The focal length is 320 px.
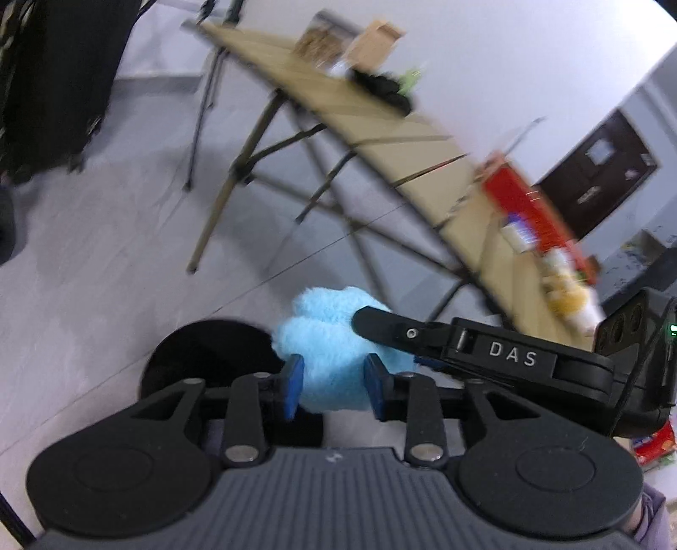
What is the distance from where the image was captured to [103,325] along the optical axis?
1.621 ft

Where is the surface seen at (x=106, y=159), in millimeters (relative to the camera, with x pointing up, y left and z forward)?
(364, 666, 692)

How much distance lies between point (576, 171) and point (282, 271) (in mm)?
3911

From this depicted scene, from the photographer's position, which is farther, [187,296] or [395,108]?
[187,296]

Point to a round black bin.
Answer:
(212, 359)

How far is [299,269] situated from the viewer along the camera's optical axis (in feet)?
2.886

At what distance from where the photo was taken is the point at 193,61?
0.993 m

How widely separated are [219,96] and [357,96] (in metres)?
1.121

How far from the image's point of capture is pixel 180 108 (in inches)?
39.71

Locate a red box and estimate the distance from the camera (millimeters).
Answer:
(524, 207), 511 millimeters

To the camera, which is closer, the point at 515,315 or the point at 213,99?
the point at 515,315

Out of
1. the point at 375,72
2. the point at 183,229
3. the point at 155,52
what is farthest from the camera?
the point at 155,52

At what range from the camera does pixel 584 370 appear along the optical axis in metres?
0.097

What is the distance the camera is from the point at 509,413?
0.257 ft

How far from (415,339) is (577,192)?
4210 millimetres

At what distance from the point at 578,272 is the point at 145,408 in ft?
2.336

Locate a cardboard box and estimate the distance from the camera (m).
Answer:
(372, 42), 0.543 m

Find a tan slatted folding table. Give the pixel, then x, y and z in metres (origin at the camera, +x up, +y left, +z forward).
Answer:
(380, 126), at (0.218, -0.063, 0.396)

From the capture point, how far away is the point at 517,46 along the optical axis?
1.160m

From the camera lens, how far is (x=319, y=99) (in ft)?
1.097

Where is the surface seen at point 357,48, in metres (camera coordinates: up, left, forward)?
(0.526, -0.050, 0.561)
